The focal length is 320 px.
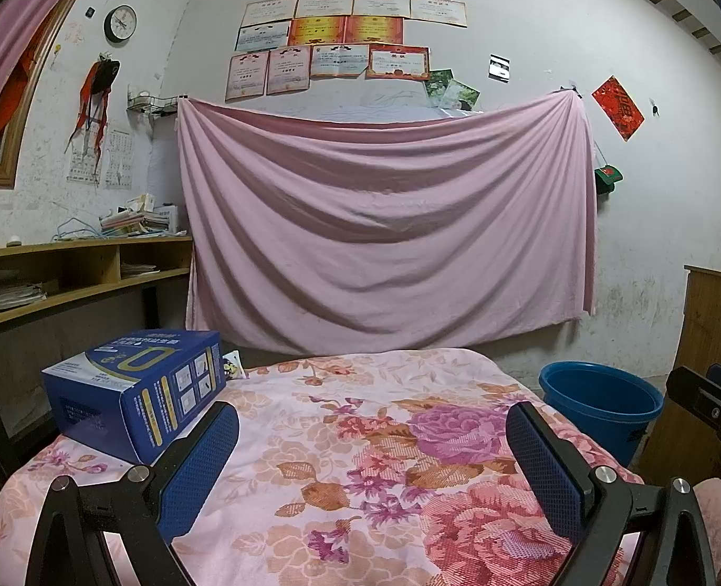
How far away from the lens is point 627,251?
126.9 centimetres

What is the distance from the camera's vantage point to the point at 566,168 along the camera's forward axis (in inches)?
46.26

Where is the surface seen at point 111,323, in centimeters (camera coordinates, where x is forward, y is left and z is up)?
(108.3, 107.8, -10.9)

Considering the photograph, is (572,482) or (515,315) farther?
(515,315)

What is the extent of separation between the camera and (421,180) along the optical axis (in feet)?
4.032

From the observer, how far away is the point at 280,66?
1198 mm

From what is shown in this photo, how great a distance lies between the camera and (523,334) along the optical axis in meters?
1.350

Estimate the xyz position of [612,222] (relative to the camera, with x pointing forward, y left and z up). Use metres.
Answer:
(1.254, -1.277, 0.385)

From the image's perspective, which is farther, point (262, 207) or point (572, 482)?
point (262, 207)

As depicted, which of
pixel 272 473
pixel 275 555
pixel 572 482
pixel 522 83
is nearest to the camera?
pixel 572 482

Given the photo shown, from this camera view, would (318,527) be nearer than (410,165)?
Yes

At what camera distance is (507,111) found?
1.175 meters

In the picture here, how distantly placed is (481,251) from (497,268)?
0.318 feet

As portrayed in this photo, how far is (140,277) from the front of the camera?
2.991 feet

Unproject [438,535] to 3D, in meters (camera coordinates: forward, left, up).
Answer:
(0.153, -0.048, -0.148)

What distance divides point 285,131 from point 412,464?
130.5cm

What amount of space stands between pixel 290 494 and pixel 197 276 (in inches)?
47.78

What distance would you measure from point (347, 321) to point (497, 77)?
133.6 centimetres

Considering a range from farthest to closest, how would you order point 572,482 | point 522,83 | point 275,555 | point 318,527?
point 522,83
point 318,527
point 275,555
point 572,482

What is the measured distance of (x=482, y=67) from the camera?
1180mm

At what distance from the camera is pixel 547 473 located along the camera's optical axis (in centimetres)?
6.8

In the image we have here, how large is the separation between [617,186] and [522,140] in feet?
2.075

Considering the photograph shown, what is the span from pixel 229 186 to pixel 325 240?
46.6 centimetres
